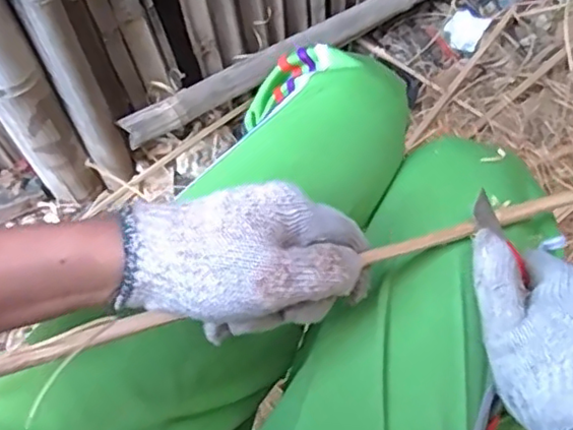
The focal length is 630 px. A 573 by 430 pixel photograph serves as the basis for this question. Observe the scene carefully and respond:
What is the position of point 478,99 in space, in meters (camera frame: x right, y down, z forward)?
(0.305, -0.184, 0.986)

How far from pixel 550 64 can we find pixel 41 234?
90.4cm

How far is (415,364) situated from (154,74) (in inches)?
24.22

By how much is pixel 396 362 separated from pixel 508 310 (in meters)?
0.077

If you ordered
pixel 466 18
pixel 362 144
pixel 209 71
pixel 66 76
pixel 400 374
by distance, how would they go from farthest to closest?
pixel 466 18 → pixel 209 71 → pixel 66 76 → pixel 362 144 → pixel 400 374

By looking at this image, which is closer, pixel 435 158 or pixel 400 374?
pixel 400 374

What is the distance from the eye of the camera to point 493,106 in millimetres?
981

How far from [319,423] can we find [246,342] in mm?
87

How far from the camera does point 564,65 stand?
3.316ft

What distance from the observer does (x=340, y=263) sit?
35.9 cm

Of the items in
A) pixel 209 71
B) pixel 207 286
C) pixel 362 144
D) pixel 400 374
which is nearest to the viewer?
pixel 207 286

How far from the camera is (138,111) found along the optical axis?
34.82 inches

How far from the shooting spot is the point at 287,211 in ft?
1.171

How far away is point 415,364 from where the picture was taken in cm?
40.5

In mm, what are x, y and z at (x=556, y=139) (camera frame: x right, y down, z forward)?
(402, -112, 920)

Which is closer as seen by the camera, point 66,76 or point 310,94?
point 310,94

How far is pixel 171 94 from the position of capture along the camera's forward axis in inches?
35.62

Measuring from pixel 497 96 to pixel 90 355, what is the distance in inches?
31.29

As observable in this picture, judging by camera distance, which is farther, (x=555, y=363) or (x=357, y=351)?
(x=357, y=351)

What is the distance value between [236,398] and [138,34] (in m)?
0.536

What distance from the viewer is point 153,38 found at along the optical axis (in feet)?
2.776

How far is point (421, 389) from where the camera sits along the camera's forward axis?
401mm

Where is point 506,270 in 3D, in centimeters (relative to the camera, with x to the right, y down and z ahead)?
(13.7, 3.5, 39.2)
